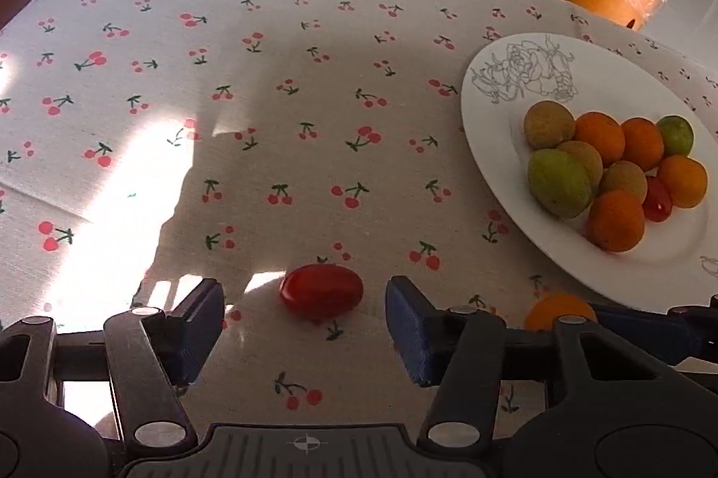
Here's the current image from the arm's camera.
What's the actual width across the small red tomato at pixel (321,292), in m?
approximately 0.022 meters
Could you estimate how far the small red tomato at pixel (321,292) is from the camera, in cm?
approximately 18.0 centimeters
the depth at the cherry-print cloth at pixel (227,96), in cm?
approximately 25.4 centimeters
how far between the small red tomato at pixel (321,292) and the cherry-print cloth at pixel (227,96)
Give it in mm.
approximately 120 millimeters
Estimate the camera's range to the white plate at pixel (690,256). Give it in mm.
approximately 216 millimeters
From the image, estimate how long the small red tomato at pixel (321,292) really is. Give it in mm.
approximately 31 millimeters
